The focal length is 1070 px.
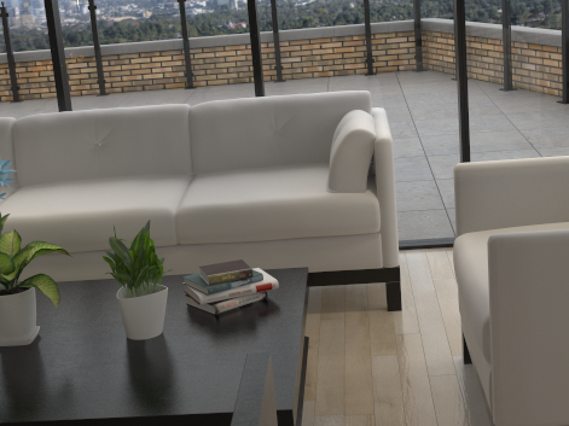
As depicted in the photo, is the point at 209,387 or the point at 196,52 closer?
the point at 209,387

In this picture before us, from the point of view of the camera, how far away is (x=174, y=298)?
3.80 meters

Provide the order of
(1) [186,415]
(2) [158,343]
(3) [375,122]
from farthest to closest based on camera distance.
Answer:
1. (3) [375,122]
2. (2) [158,343]
3. (1) [186,415]

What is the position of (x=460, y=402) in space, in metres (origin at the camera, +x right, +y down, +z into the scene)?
(0.59, 0.64, 3.60)

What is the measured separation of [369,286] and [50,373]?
78.5 inches

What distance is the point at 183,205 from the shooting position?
4483 mm

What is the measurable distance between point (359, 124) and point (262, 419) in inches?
104

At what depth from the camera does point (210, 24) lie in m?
5.20

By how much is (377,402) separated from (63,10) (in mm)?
2670

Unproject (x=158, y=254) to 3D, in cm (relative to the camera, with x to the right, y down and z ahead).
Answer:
(-53, 17, 450)

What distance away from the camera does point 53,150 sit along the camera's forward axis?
5.00 m

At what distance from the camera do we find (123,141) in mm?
4979

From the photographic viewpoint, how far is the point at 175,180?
4.88m

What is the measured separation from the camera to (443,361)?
3954 mm

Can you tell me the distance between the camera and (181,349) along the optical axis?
10.9ft

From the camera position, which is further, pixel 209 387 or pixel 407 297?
pixel 407 297

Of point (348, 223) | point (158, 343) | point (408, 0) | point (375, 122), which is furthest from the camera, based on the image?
point (408, 0)

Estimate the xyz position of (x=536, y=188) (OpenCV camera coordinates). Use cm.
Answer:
(87, -8, 372)

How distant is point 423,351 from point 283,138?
1.35 meters

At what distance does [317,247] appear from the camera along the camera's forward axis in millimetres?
4457

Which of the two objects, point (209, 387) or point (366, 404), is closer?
point (209, 387)

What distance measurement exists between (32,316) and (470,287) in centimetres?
141

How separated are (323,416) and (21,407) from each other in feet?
3.50
